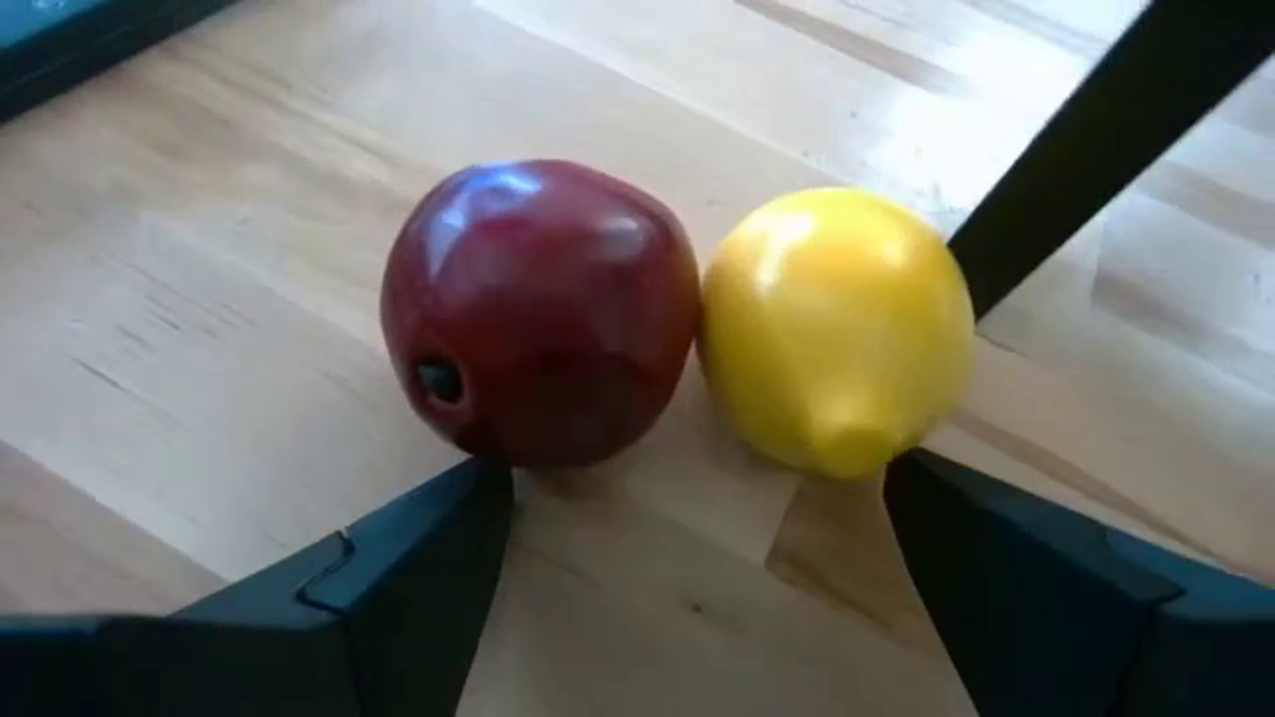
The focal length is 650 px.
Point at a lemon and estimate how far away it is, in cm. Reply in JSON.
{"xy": [839, 315], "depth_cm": 9.0}
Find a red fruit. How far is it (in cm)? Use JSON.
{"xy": [542, 285], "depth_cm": 8.3}
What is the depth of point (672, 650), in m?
0.106
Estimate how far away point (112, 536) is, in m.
0.100
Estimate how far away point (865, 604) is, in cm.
11.3
